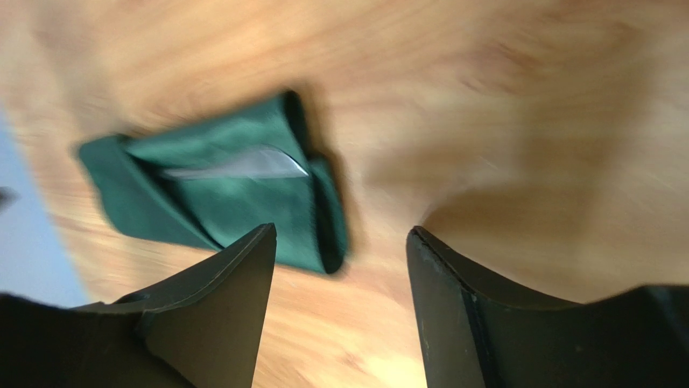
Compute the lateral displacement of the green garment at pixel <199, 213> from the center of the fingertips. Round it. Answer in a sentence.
For the fingers to line up with the green garment at pixel <199, 213>, the hand should shift 9 centimetres to the left.
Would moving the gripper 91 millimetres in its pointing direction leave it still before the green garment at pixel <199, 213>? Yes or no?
no
